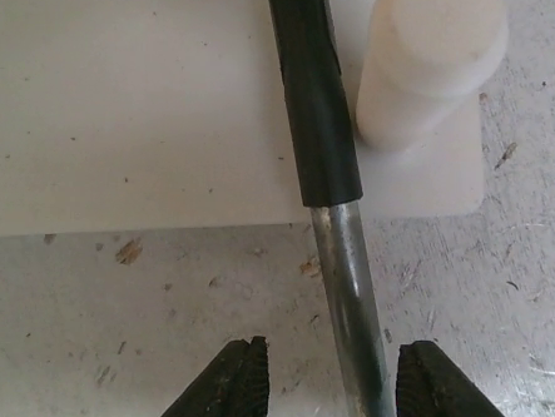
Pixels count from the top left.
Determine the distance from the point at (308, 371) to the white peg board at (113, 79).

8.1 cm

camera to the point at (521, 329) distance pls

11.1 cm

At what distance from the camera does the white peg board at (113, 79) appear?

11.3 cm

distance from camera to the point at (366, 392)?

10.8 cm

